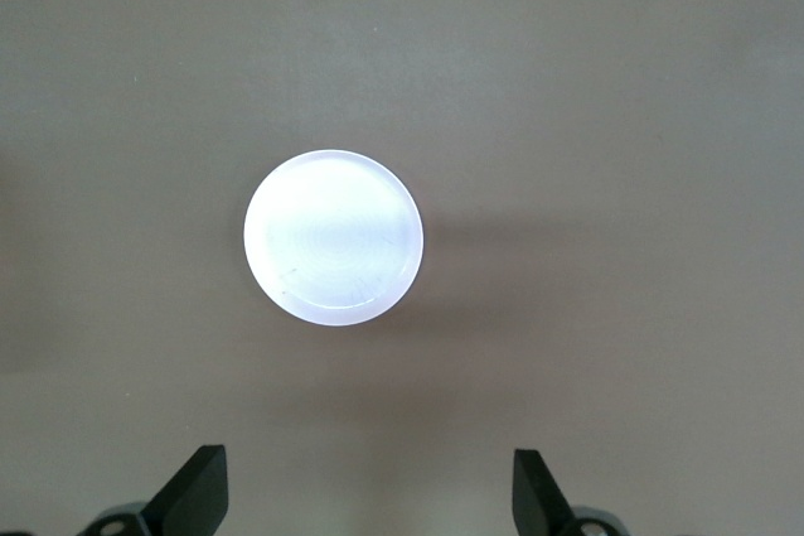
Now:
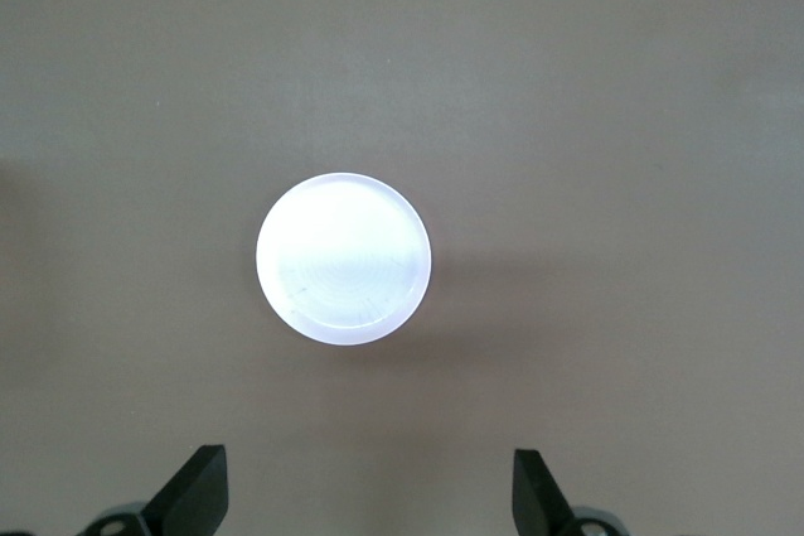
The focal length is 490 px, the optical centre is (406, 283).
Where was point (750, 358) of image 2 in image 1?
[748, 332]
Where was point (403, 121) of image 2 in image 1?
[392, 94]
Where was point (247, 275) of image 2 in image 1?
[236, 257]
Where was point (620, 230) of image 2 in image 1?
[618, 203]
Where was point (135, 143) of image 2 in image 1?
[114, 121]
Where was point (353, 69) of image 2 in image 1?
[338, 39]
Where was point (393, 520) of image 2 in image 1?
[391, 495]
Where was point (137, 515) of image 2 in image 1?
on the gripper
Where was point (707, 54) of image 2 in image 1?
[712, 15]
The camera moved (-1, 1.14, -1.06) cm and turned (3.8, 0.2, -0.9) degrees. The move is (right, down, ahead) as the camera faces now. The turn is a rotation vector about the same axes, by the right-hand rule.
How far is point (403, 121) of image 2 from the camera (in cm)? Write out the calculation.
Match in image 1: (392, 94)
Lens distortion: small
With the camera's turn undone = (392, 94) rotated by (-3.8, -0.2, 0.9) degrees = (393, 130)
Disparity in x = 393 - 403 = -10 px
Pixels from centre = 393 - 406 = -13 px
Depth = (focal length × move right - pixels from centre × move ahead) / disparity = (490 × (-1) - (-13) × (-1.06)) / (-10) = (-490 - 13.78) / (-10) = -503.78 / (-10) = 50.4 cm
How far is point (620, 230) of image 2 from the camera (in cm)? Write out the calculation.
Match in image 1: (618, 203)
Lens distortion: small
With the camera's turn undone = (618, 203) rotated by (-3.8, -0.2, 0.9) degrees = (615, 239)
Disparity in y = 239 - 230 = 9 px, too small to triangulate
Depth ≈ 53.4 cm
